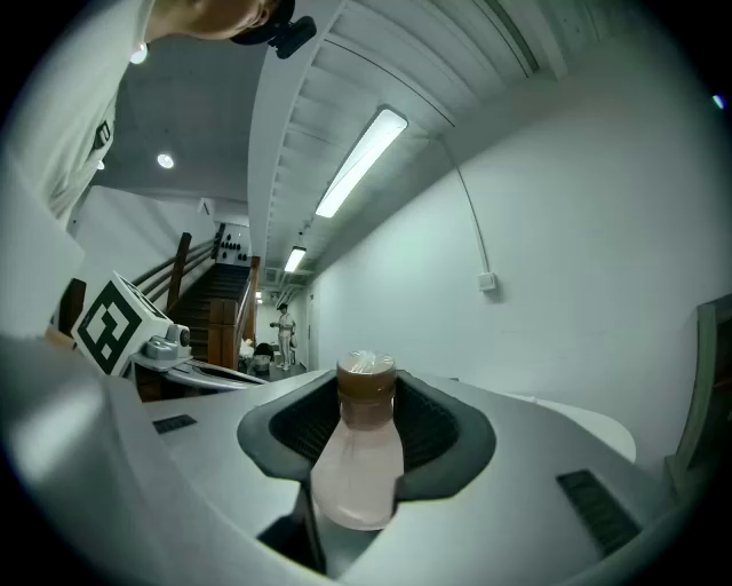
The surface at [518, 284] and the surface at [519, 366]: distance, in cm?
40.7 cm
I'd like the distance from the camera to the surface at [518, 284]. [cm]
69.7 cm
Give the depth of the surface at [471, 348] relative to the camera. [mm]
885 mm
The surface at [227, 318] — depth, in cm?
93.9 cm
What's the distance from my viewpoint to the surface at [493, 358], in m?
0.766 m
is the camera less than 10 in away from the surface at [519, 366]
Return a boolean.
false
